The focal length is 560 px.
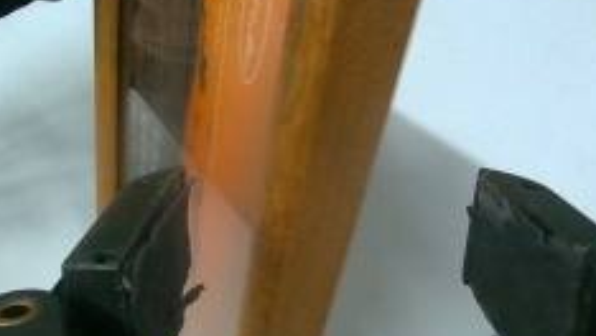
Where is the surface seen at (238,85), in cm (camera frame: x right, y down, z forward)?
(-1.4, -2.0, 13.3)

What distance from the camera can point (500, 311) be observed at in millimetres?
92

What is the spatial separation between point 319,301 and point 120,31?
4.34 inches

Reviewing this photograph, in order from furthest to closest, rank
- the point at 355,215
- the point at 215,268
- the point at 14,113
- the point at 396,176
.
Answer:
the point at 14,113 > the point at 396,176 > the point at 215,268 > the point at 355,215

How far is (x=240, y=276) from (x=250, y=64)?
0.054 metres

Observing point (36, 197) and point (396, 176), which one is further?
point (36, 197)

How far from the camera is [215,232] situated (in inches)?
5.95

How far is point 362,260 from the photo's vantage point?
0.729ft

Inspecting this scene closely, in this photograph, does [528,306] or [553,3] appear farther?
[553,3]

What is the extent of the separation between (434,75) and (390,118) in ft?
0.124

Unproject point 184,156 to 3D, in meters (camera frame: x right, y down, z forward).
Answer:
(-0.033, -0.003, 0.160)

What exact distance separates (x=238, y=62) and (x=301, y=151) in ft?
0.117

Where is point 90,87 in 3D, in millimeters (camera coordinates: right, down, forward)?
(-136, -53, 359)

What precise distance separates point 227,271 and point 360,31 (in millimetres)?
77

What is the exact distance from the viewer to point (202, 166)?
152 millimetres

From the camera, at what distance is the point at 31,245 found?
0.268m

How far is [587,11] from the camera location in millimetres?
303

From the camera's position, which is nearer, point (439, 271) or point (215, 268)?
point (215, 268)

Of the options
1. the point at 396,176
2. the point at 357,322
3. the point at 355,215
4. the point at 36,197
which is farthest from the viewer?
the point at 36,197

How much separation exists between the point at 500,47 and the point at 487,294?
0.231 metres

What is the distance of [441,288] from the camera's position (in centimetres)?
20.7

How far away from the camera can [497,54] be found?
294 mm

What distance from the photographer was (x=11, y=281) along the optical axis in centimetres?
25.5
